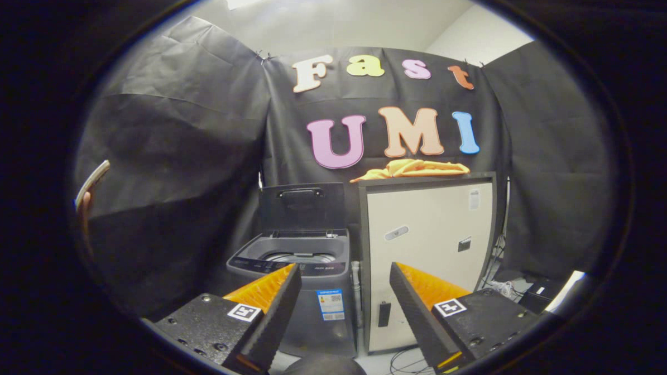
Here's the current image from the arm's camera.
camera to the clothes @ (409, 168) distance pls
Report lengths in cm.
36.6
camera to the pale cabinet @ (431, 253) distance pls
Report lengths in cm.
34.4
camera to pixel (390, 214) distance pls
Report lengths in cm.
34.6
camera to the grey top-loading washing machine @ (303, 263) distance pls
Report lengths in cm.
46.1
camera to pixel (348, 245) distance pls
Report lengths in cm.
57.6
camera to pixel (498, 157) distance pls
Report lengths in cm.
75.2
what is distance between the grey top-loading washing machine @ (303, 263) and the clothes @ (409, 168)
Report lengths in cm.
39.2
